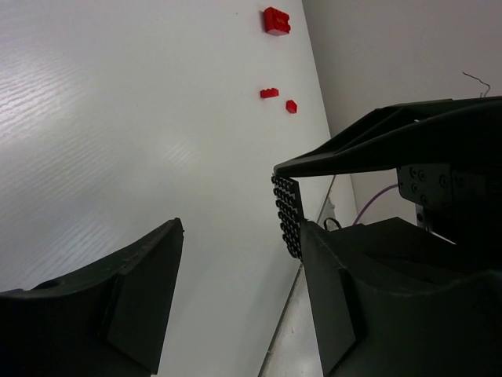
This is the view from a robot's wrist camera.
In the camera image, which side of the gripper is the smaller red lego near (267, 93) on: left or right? right
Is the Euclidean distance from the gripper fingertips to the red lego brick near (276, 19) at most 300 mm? No
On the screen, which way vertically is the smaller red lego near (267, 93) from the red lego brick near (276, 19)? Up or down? down
